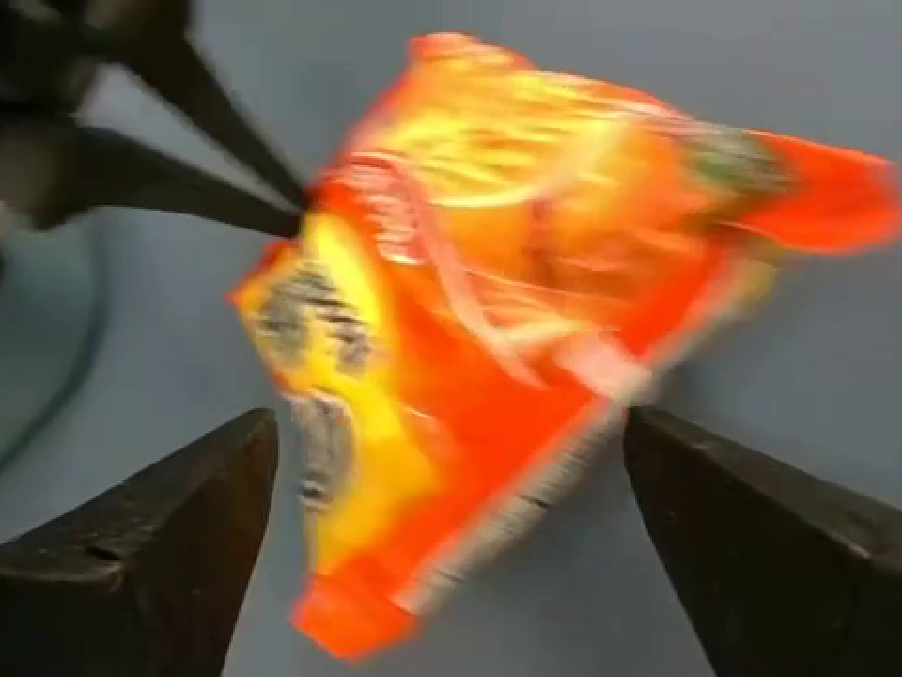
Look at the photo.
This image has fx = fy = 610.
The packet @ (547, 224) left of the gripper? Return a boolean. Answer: False
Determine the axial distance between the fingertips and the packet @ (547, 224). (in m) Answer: 0.033
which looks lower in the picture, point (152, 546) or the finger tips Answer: Point (152, 546)
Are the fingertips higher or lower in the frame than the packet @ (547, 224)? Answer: Lower
